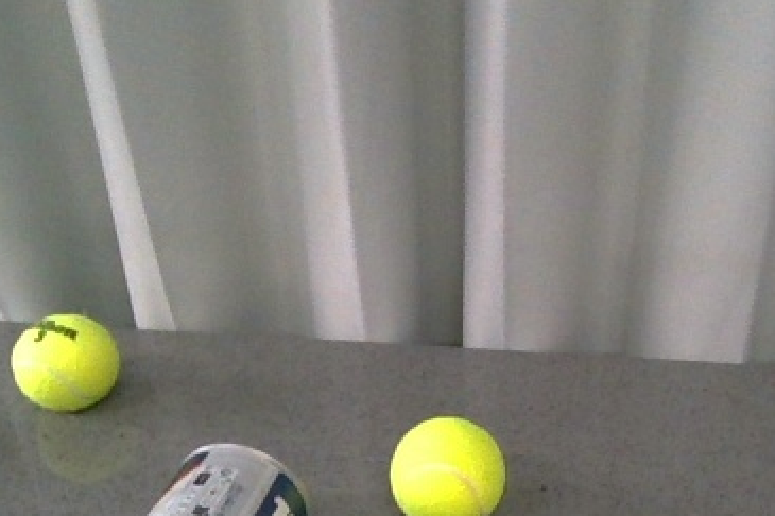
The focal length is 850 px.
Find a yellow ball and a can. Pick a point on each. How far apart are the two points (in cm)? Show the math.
Yellow ball: at (444, 463), depth ≈ 47.8 cm
Can: at (232, 489), depth ≈ 42.5 cm
Difference across the image ≈ 10.4 cm
Depth difference = 47.8 - 42.5 = 5.3 cm
Total distance = √(difference across the image² + depth difference²) = √(10.4² + 5.3²) = 11.7 cm
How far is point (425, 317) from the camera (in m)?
0.725
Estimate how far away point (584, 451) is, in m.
0.585
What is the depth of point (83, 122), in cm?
65.1
